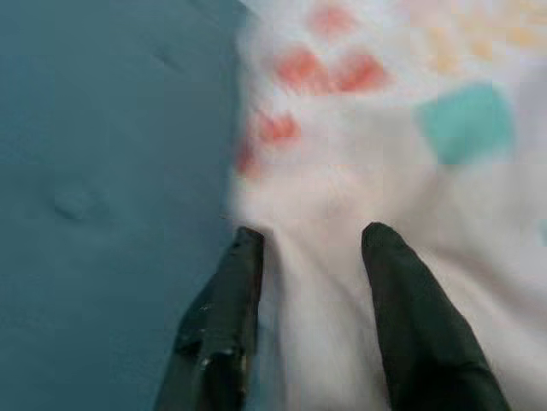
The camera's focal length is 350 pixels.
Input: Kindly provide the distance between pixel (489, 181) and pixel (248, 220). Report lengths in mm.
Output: Approx. 72 mm
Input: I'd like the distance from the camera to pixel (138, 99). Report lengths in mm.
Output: Approx. 242 mm
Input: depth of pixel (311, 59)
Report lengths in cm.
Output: Approx. 13.9 cm
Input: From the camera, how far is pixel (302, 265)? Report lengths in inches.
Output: Approx. 3.7 in
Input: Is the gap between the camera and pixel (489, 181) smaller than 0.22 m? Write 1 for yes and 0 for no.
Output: 1
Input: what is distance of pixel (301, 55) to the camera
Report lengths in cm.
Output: Approx. 14.3 cm
